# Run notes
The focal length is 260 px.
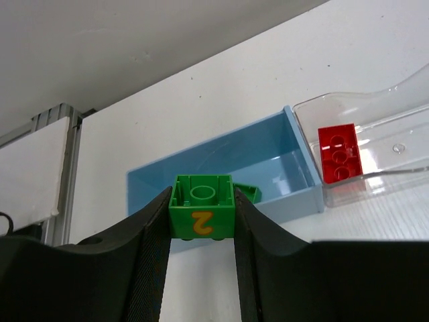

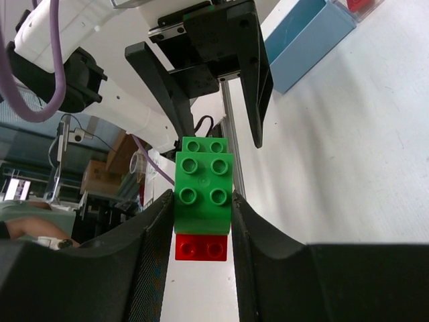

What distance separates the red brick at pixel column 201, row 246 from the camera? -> 6.2in
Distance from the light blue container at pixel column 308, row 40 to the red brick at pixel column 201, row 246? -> 16.1in
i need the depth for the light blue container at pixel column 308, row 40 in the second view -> 17.0in
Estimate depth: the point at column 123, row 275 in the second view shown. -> 2.4in
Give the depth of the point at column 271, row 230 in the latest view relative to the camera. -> 3.5in
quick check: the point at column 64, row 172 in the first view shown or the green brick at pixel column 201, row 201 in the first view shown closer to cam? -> the green brick at pixel column 201, row 201 in the first view shown
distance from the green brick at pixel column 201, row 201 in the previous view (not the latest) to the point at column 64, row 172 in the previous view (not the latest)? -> 14.8in
